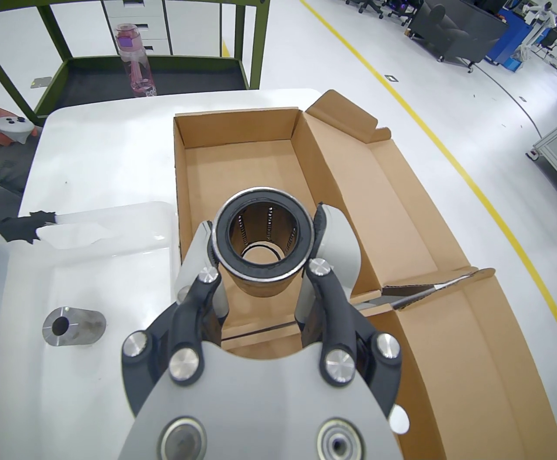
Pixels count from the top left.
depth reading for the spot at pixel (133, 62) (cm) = 59.4
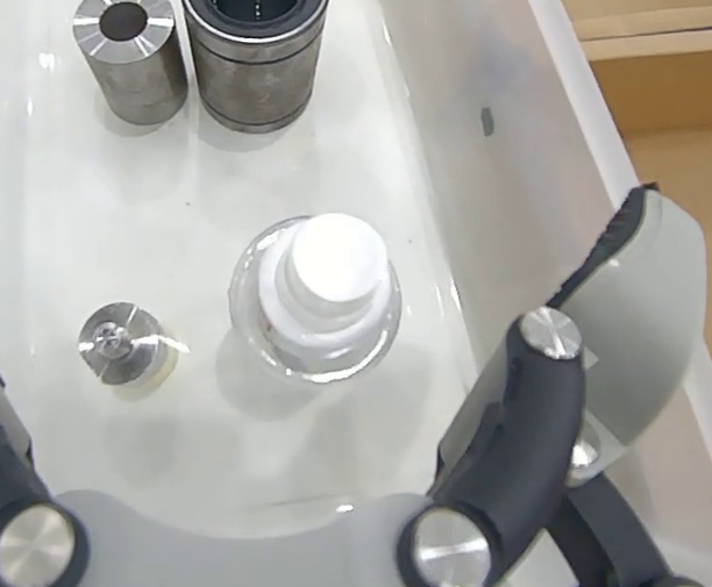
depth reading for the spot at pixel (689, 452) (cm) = 13.9
